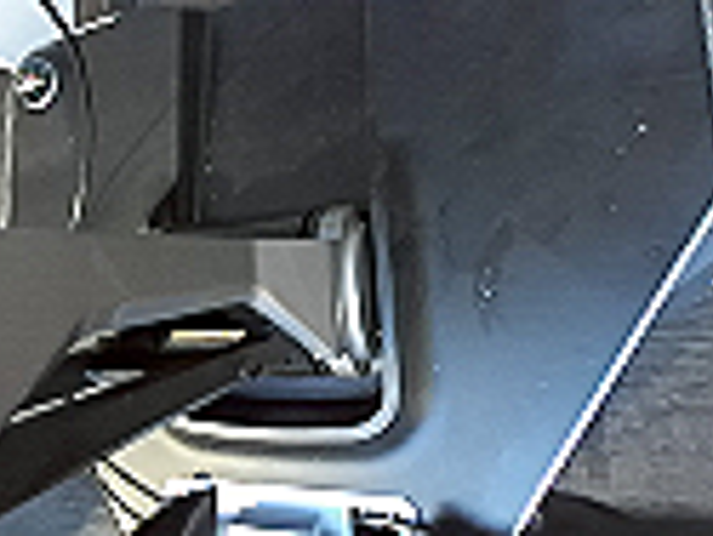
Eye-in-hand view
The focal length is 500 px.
### At what distance from the camera does the surface at (362, 493) appear?
39.5 cm.

### The surface at (156, 276) is how far from the camera?
17.1 cm.

### What depth would a depth sensor at the camera report for the surface at (356, 259)?
34.0 cm.

### The surface at (8, 242) — depth?
11.4 cm.

### Measure the surface at (54, 424) to the surface at (362, 493), straight line.
30.3 cm.

### Work out how far the surface at (54, 424) is from the camera's viewpoint.
13.8 cm.

